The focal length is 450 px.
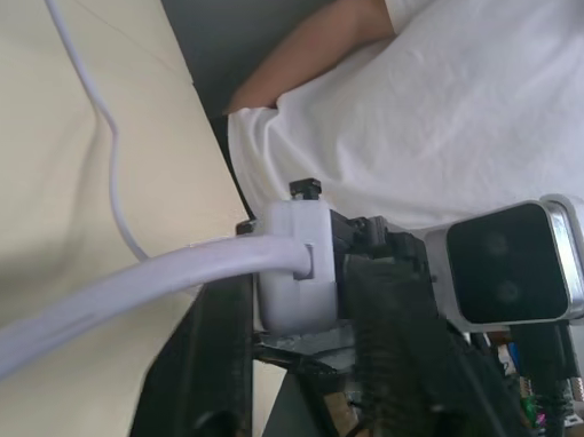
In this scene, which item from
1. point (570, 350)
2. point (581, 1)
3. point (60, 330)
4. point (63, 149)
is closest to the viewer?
point (60, 330)

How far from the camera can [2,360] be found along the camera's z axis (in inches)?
2.28

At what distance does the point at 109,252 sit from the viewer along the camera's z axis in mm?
250

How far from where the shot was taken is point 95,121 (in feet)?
0.945

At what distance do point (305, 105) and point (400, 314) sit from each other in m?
0.631

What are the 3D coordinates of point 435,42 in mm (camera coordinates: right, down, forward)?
(182, -224, 589)

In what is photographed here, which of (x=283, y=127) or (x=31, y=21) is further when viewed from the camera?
(x=283, y=127)

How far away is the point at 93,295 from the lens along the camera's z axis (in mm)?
63

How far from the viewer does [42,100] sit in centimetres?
24.7

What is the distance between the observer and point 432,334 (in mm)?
70

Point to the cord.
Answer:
[115,295]

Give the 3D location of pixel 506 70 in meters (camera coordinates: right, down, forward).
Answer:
(0.264, -0.183, 0.574)

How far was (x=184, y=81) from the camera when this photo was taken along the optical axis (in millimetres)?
550

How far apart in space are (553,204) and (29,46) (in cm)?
27.6

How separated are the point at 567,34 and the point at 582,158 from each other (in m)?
0.151

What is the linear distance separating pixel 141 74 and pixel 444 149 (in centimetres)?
39.5

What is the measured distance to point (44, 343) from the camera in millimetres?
60

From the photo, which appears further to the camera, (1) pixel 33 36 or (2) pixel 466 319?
(1) pixel 33 36
